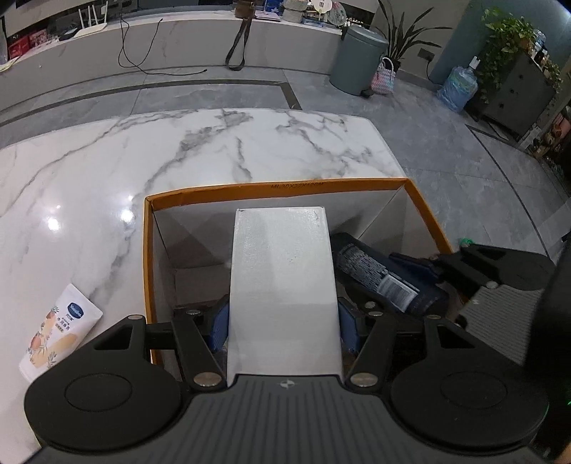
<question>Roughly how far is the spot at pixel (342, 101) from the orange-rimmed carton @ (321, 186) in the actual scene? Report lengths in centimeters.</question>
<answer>136.5 cm</answer>
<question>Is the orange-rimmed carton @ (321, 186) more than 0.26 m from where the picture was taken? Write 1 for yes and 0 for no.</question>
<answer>0</answer>
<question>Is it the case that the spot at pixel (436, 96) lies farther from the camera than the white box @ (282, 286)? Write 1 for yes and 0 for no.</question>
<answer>1</answer>
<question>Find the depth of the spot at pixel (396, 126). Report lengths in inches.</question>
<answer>52.1 in</answer>
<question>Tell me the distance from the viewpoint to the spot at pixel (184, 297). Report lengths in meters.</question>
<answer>0.234 m</answer>
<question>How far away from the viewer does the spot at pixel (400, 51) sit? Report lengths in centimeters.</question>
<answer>137.8 cm</answer>
